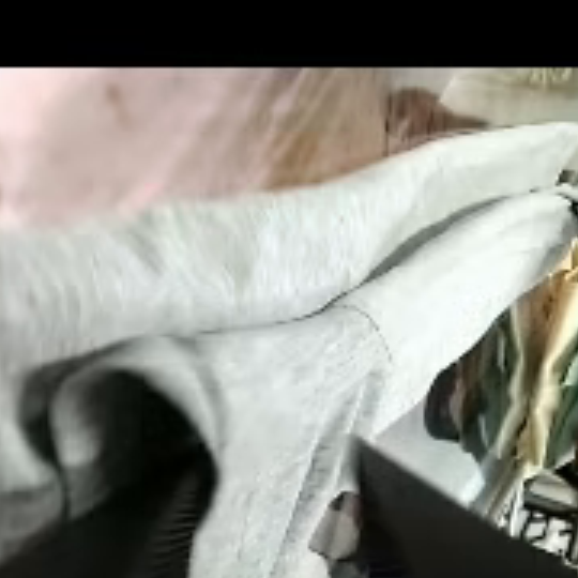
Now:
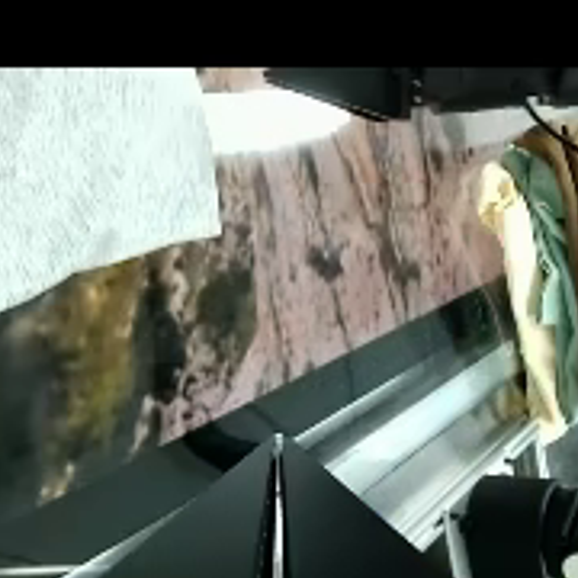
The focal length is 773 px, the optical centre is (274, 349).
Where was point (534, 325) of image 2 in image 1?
[553, 384]
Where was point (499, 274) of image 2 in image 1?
[536, 330]
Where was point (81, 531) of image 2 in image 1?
out of view
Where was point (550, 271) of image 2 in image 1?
out of view
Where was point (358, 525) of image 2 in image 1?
on the gripper
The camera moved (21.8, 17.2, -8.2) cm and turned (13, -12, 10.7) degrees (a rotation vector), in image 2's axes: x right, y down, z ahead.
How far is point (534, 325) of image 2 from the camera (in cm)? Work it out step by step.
In image 1: (553, 384)
Lens distortion: small
With the camera's turn undone = (553, 384) rotated by (-13, 12, -10.7) degrees = (786, 500)
Parallax in x = 786 − 534 = 252 px
Pixels from centre = 786 − 274 = 512 px
Depth = (focal length × move right − pixels from centre × move ahead) / parallax = (773 × 21.8 − 512 × (-8.2)) / 252 = (16851.4 − (-4198.4)) / 252 = 21049.8 / 252 = 83.5 cm
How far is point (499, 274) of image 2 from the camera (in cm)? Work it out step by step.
In image 1: (536, 330)
Lens distortion: small
With the camera's turn undone = (536, 330) rotated by (-13, 12, -10.7) degrees = (746, 443)
Parallax in x = 746 − 499 = 247 px
Pixels from centre = 746 − 274 = 472 px
Depth = (focal length × move right − pixels from centre × move ahead) / parallax = (773 × 21.8 − 472 × (-8.2)) / 247 = (16851.4 − (-3870.4)) / 247 = 20721.8 / 247 = 83.9 cm
